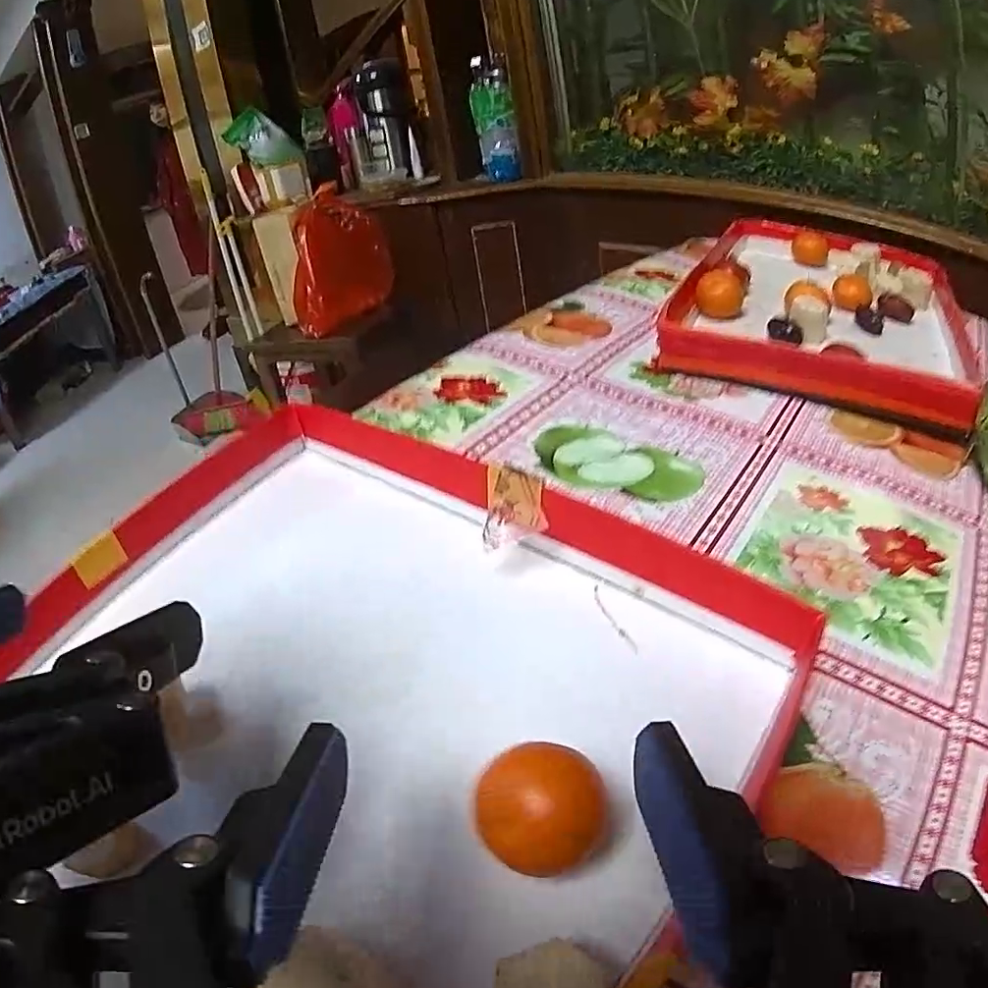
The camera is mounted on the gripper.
Q: The orange near x=540, y=806 to the tray near x=349, y=594, how far, in inches?
A: 4.8
Q: distance from camera to the orange near x=540, y=806, in inches?
A: 5.3
Q: width of the orange near x=540, y=806, in inches?
A: 1.3
